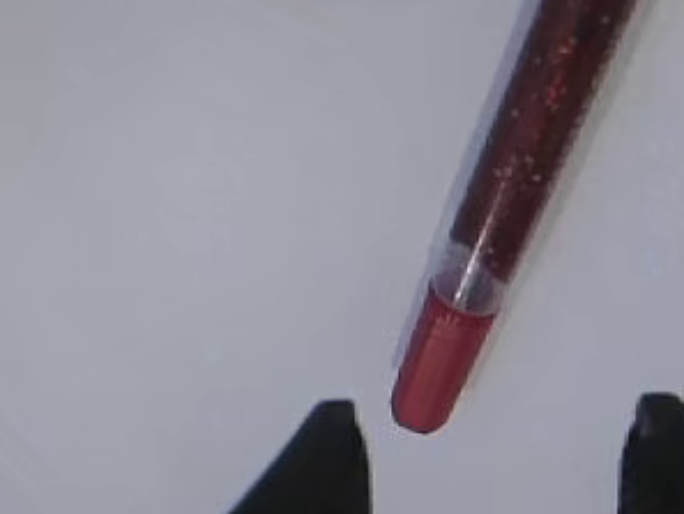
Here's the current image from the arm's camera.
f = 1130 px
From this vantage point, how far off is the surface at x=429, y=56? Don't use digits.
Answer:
one hundred ninety-six millimetres
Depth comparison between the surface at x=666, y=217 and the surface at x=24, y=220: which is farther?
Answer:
the surface at x=24, y=220
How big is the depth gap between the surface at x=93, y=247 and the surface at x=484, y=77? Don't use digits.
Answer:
fifty-five millimetres
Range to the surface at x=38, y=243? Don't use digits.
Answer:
two hundred fifty-four millimetres
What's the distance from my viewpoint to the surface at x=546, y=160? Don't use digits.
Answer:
one hundred eighty-five millimetres
